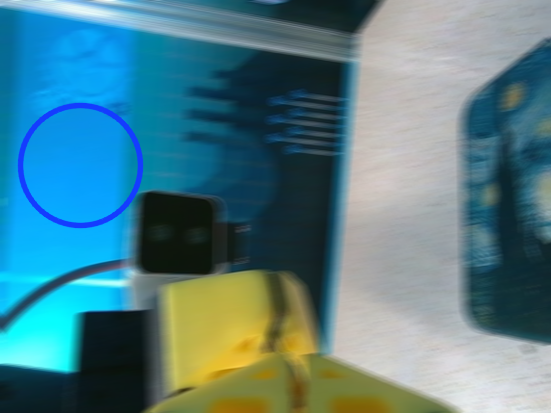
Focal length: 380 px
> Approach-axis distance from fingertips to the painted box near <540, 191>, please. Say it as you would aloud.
eight centimetres
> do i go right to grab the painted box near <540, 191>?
yep
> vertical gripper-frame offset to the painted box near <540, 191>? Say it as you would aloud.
up by two centimetres
